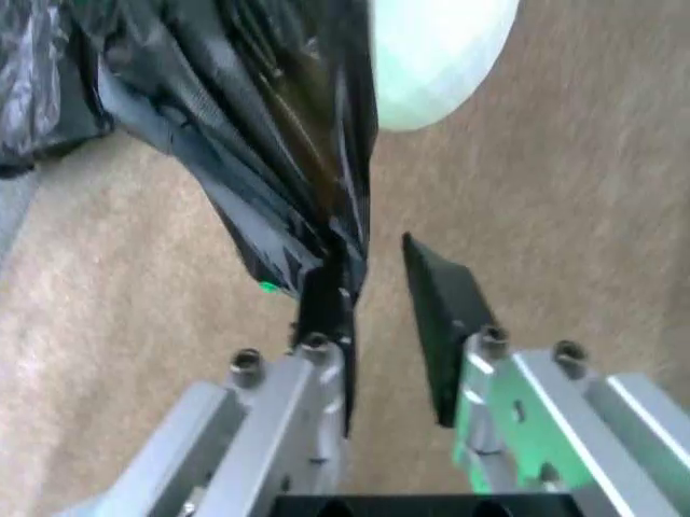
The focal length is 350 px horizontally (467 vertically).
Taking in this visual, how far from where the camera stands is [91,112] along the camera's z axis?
0.566 meters

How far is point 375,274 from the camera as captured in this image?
469 millimetres

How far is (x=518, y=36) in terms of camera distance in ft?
1.584

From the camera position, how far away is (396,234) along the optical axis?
1.558 ft

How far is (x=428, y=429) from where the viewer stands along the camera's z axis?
411 mm

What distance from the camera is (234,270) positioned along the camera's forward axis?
0.529 meters

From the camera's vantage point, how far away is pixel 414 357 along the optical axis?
434mm

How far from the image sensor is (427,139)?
494mm
